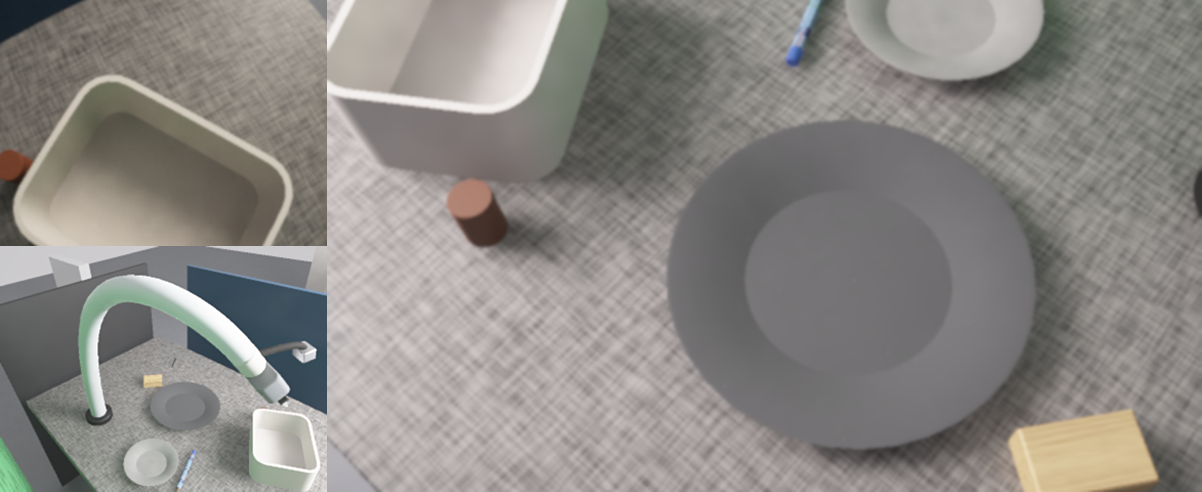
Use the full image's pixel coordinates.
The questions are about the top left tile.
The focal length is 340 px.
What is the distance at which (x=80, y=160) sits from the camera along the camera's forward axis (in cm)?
33.7

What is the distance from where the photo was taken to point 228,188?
0.332m

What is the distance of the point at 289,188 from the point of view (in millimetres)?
254

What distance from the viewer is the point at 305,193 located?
333 mm

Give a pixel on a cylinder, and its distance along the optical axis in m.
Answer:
[12, 166], 0.297 m

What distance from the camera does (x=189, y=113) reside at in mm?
270

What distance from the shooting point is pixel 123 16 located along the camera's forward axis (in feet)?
1.280

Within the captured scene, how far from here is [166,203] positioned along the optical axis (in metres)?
0.327

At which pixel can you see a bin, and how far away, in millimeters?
[152, 200], 327 millimeters

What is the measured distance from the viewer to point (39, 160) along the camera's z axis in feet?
0.844
